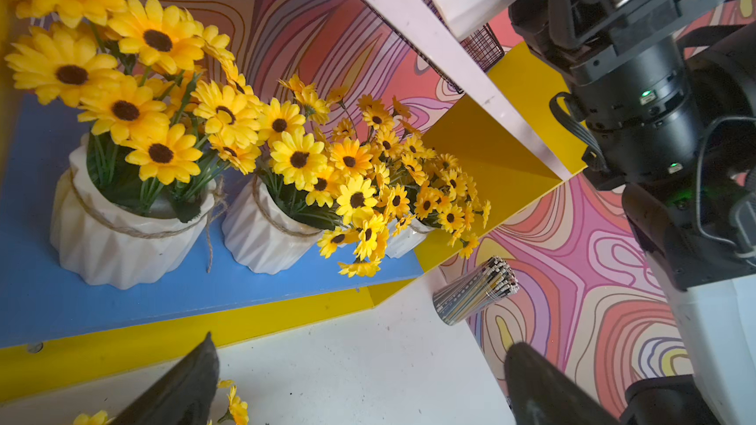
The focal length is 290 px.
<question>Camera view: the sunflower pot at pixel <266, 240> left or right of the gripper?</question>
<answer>Left!</answer>
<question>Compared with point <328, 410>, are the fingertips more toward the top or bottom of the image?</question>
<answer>Top.</answer>
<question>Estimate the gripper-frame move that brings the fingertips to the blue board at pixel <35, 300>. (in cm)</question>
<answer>20.6 centimetres to the left; 5.4 centimetres down; 7.5 centimetres forward.</answer>
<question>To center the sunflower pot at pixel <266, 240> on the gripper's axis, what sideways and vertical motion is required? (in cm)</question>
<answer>8.5 centimetres to the left; 7.0 centimetres down.</answer>
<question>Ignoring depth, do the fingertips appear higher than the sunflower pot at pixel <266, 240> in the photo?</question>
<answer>No.</answer>
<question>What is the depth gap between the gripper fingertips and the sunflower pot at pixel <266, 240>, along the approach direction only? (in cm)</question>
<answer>Approximately 15.8 centimetres.</answer>
